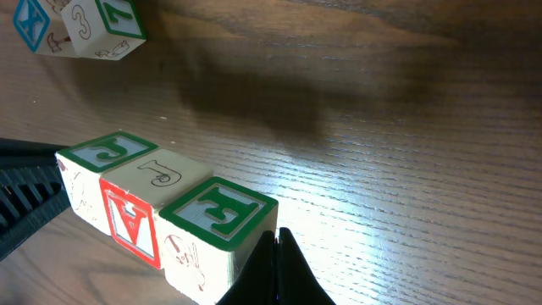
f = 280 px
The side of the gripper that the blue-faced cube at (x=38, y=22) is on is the left.
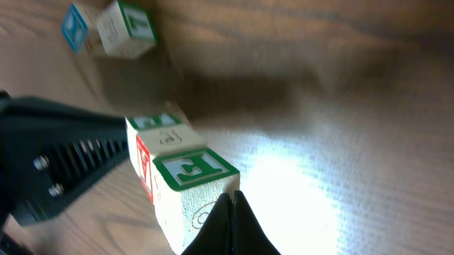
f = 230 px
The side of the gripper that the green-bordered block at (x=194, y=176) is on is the left.
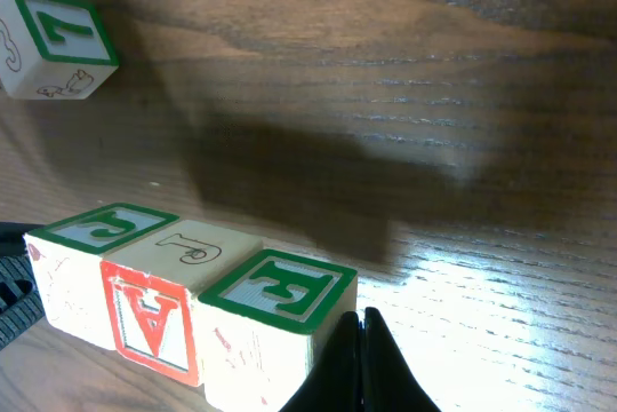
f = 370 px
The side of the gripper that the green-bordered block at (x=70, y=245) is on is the left.
